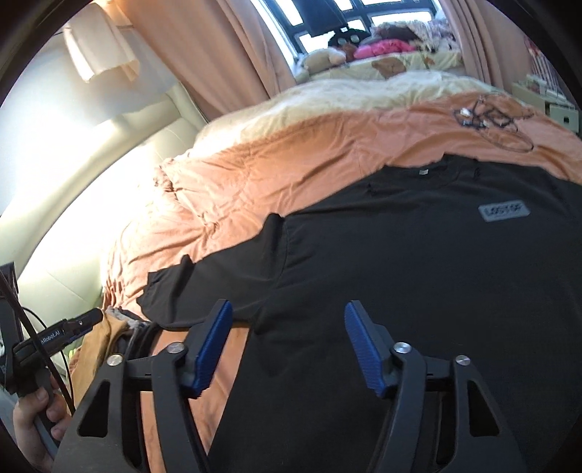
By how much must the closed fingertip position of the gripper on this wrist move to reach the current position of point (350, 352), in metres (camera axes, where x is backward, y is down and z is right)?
(-0.115, 0.086, 0.073)

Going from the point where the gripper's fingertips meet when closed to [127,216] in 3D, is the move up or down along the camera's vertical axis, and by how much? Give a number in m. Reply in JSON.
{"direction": "up", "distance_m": 0.176}

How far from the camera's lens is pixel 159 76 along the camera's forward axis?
1.021 meters

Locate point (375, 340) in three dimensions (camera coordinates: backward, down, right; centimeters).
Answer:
(-8.9, 4.0, 3.8)

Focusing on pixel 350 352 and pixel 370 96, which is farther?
pixel 370 96

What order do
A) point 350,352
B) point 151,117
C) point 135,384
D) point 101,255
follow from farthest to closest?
point 151,117 → point 101,255 → point 350,352 → point 135,384

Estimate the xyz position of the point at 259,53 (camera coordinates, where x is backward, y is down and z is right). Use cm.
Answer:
(-90.6, -104.8, -15.4)

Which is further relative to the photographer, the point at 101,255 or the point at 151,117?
the point at 151,117

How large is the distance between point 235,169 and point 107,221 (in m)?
0.595

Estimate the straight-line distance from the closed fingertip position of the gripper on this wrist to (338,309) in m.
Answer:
0.178

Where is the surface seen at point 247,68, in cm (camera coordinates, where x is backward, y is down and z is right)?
(-101.1, -102.8, -23.0)

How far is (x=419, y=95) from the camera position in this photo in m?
0.618

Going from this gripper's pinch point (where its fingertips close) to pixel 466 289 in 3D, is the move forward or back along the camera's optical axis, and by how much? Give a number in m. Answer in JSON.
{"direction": "forward", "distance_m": 0.089}

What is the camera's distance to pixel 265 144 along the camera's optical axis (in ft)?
2.648

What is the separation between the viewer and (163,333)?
38.1 cm

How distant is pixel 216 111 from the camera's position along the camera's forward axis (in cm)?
130.8

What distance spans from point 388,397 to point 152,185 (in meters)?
1.089

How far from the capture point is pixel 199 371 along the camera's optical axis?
7.4 centimetres

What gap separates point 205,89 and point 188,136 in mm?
351

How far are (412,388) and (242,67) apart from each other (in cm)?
146.3

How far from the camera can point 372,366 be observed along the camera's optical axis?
0.080m

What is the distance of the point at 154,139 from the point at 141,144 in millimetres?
102

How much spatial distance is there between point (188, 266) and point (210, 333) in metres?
0.444

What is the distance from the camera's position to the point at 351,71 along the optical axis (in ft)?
3.381

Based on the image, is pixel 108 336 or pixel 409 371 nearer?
pixel 409 371

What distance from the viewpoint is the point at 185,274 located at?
477 mm

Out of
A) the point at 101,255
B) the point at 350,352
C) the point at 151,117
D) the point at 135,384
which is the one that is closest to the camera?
the point at 135,384
